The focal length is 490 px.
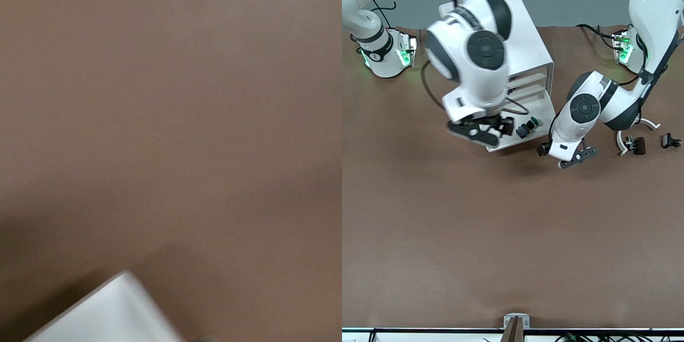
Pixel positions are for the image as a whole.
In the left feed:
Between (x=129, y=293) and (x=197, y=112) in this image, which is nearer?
(x=129, y=293)

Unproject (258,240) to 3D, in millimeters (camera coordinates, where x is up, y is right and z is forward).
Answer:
(-66, 82, 459)

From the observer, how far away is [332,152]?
1.501 feet

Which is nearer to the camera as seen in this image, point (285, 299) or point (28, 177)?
point (28, 177)

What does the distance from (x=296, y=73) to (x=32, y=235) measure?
0.275m

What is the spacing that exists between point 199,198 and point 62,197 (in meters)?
0.123

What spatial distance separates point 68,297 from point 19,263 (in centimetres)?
5.4

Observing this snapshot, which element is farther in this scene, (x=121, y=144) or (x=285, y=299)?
(x=285, y=299)

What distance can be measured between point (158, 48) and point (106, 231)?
16.6 cm

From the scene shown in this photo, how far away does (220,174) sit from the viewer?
44.5 cm

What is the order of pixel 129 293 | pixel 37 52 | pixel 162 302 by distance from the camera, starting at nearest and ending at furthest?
pixel 129 293
pixel 37 52
pixel 162 302

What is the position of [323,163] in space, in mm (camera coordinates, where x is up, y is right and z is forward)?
(7, 143, 458)

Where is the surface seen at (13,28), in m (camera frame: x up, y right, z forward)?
(0.116, -0.129, 0.405)

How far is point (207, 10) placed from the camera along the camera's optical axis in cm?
42.5

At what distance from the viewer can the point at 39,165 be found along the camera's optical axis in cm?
42.2

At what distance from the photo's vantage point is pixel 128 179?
43.4 centimetres

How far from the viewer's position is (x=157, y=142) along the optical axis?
434 mm

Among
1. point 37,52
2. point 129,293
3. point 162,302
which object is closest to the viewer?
point 129,293

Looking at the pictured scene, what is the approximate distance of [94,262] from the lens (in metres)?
0.438

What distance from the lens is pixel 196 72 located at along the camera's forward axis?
0.431 metres

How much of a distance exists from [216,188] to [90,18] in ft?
0.599

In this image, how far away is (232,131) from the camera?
0.442m

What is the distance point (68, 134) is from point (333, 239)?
0.268 meters
